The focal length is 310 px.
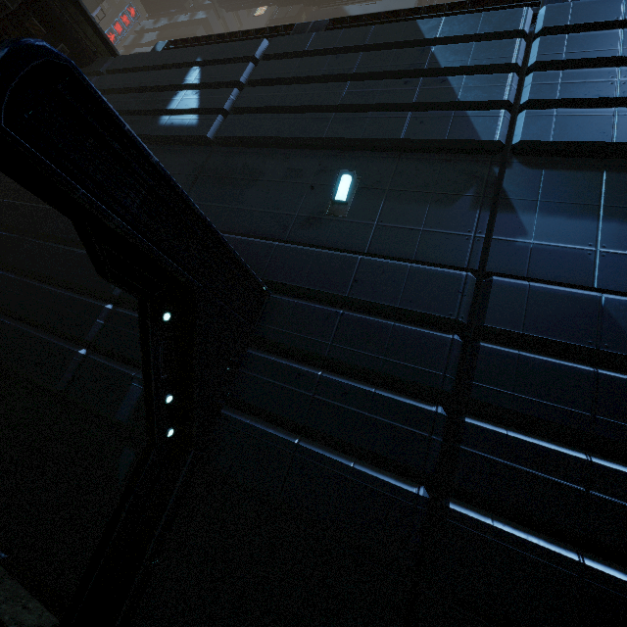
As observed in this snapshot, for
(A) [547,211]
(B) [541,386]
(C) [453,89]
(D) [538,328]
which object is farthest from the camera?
(C) [453,89]

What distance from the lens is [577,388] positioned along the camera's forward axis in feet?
11.3

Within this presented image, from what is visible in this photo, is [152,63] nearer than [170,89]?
No

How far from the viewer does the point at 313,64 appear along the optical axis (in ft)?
23.5

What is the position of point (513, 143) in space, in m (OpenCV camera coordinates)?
(3.19, -2.71, 4.99)

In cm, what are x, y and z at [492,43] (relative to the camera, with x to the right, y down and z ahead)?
(337, -508, 590)

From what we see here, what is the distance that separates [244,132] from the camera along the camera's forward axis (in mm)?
6859

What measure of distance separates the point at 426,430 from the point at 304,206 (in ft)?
14.0

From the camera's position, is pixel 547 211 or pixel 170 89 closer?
pixel 547 211

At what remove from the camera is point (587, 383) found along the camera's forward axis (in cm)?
345

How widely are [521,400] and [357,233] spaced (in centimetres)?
333

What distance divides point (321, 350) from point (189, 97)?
7808 millimetres

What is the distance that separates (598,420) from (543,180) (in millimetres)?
3508

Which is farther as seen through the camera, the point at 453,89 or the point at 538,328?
the point at 453,89

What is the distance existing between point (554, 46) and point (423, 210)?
12.6ft

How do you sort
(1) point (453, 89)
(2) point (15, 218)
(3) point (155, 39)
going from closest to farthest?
1. (1) point (453, 89)
2. (2) point (15, 218)
3. (3) point (155, 39)

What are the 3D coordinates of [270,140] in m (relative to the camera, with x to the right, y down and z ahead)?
(-0.90, -3.64, 6.60)

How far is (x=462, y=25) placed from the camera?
632 cm

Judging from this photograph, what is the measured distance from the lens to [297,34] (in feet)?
25.8

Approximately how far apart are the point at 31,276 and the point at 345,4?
1312 inches

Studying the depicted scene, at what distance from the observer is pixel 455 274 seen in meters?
4.33

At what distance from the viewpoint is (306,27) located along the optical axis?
8.70 metres

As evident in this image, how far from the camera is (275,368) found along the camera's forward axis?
4.49 meters
